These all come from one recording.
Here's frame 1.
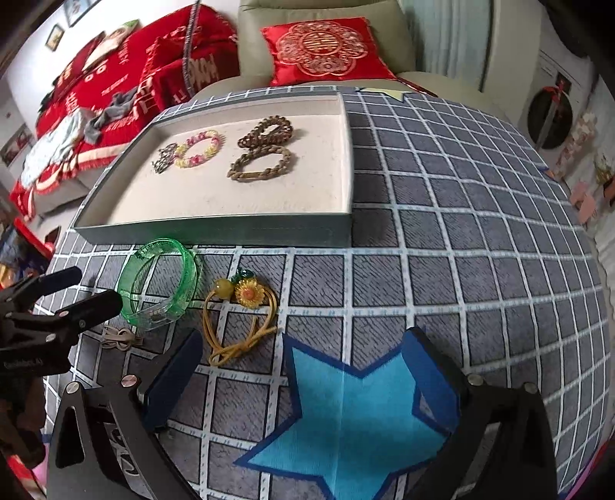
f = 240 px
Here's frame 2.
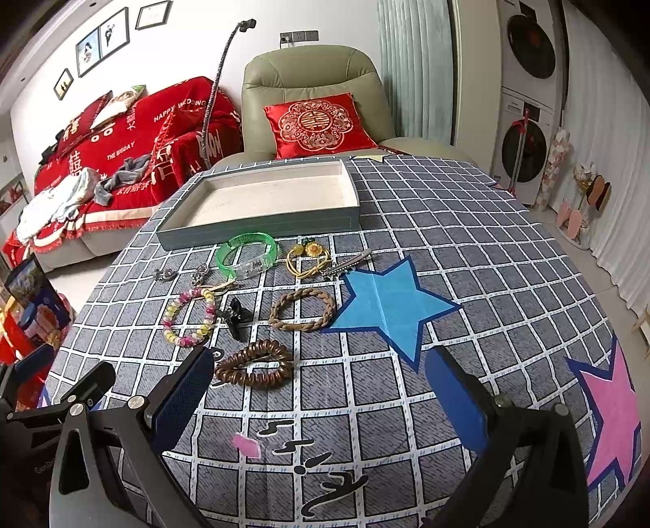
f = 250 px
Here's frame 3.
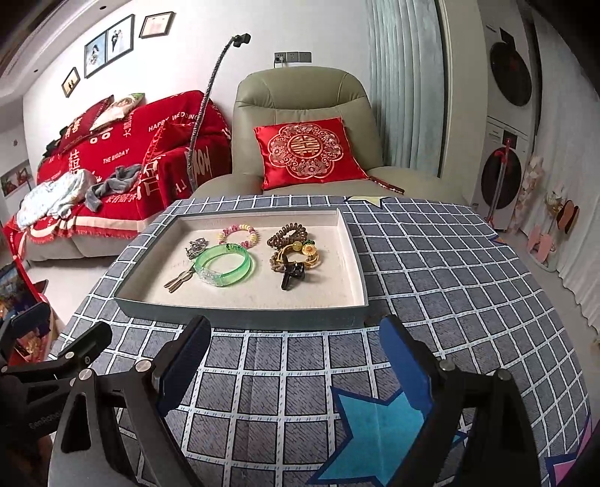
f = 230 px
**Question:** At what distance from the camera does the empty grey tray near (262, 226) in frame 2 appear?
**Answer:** Roughly 30.5 centimetres.

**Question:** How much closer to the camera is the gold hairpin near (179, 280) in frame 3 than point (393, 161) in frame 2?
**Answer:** 23.6 centimetres.

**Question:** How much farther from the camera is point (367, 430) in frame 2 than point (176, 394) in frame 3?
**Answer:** 7.9 centimetres.

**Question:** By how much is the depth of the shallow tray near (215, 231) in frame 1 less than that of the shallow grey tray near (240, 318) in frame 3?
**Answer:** 5.6 centimetres.

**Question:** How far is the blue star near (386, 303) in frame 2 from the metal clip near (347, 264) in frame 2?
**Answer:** Roughly 6.1 centimetres.

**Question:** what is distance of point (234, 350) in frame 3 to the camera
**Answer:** Roughly 20.5 centimetres.

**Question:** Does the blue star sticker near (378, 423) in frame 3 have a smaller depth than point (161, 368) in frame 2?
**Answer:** Yes.

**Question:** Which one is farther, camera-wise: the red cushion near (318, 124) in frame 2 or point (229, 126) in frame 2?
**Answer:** Point (229, 126) in frame 2.

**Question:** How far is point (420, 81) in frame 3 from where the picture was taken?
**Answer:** Roughly 67.7 centimetres.

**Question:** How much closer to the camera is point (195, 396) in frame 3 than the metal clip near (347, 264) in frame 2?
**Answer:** 10.2 centimetres.

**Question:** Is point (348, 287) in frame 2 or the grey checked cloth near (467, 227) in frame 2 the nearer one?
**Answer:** Point (348, 287) in frame 2.

